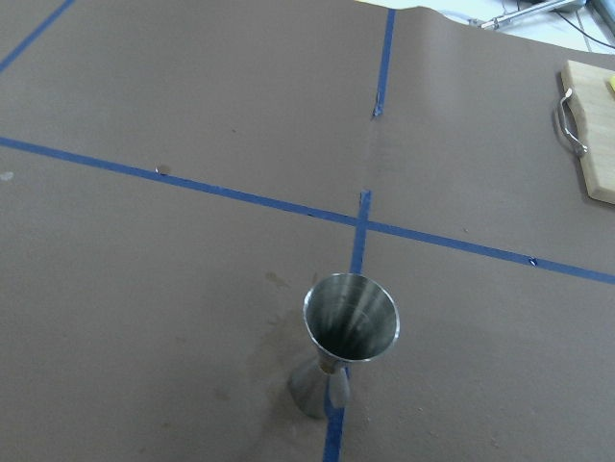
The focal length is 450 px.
the spot at (x=13, y=322) or the spot at (x=467, y=185) nearer camera:
spot at (x=13, y=322)
farther of the spot at (x=190, y=95) and the spot at (x=564, y=396):
spot at (x=190, y=95)
less depth (the spot at (x=425, y=298) vs the spot at (x=175, y=96)):
spot at (x=425, y=298)
the spot at (x=564, y=396) → the spot at (x=467, y=185) length (centimetres):
21
sensor-to-spot at (x=85, y=212) distance (centimetres):
38
the spot at (x=85, y=212) ↔ the spot at (x=175, y=96) distance (centimetres):
17
